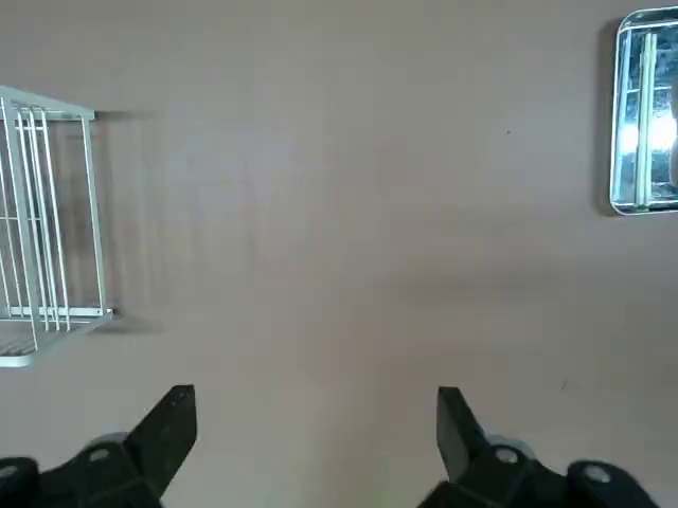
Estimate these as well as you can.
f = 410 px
Input: What distance is point 563,280 from the camera at?
A: 5.1 inches
B: 11.1 inches
C: 23.9 inches
D: 2.4 inches
Output: C
Input: what is distance between point 237,58 and point 238,85
A: 0.8 inches
B: 1.4 inches
C: 2.3 inches
Output: B
Input: I need to know: is point 237,58 over 16 inches from the camera?
A: No
B: Yes
Output: B
Input: What's the range from the camera to point 613,359?
A: 14.7 inches
B: 8.8 inches
C: 24.6 inches
D: 5.3 inches
Output: C
Input: Tell me the distance between the camera and point 328,166.
A: 88.8 inches
B: 36.4 inches
C: 56.9 inches
D: 23.3 inches
Output: D
Input: how far is it point 591,357 to point 328,166
A: 33.7 inches
B: 11.2 inches
C: 6.4 inches
D: 19.4 inches
Output: D
Input: Let me know the depth of point 591,357.
A: 11.6 inches
B: 24.6 inches
Output: B
Input: camera to point 238,85 distance pls
A: 57.6 inches
B: 22.7 inches
C: 36.2 inches
D: 91.7 inches
Output: B
